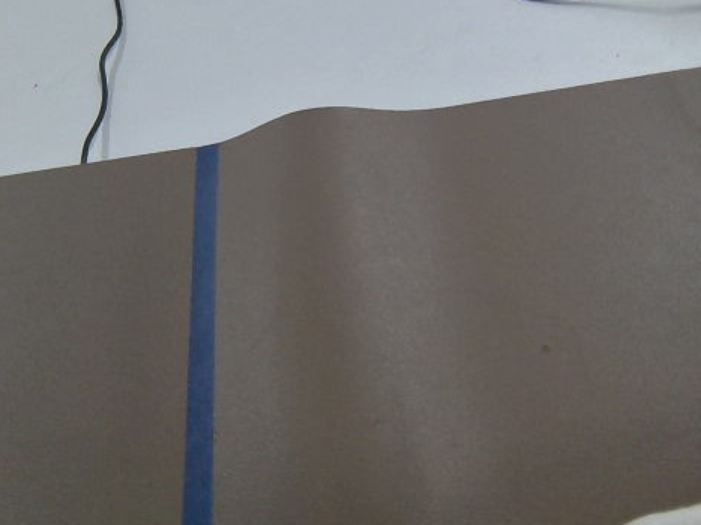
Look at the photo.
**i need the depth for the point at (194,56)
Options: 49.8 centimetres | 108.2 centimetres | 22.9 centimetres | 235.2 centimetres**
49.8 centimetres

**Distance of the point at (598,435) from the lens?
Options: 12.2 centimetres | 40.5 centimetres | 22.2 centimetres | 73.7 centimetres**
22.2 centimetres

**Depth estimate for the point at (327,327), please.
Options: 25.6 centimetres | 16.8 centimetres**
25.6 centimetres

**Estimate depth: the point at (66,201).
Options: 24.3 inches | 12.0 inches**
12.0 inches

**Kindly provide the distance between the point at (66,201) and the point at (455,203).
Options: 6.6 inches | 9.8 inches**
6.6 inches

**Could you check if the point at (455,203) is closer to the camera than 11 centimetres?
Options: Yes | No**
No

